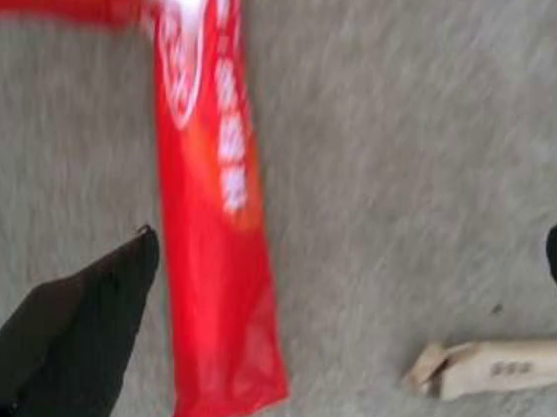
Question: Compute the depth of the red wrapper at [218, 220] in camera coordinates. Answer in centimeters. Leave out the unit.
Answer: 18.3

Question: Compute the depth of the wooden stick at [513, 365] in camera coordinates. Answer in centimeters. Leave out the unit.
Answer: 19.6

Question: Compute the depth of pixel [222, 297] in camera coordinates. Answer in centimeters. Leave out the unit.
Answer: 18.5

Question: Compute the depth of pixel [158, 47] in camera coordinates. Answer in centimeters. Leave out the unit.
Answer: 17.7

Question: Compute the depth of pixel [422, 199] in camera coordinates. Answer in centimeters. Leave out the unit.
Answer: 21.0

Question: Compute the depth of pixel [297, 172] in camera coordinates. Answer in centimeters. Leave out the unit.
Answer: 20.8

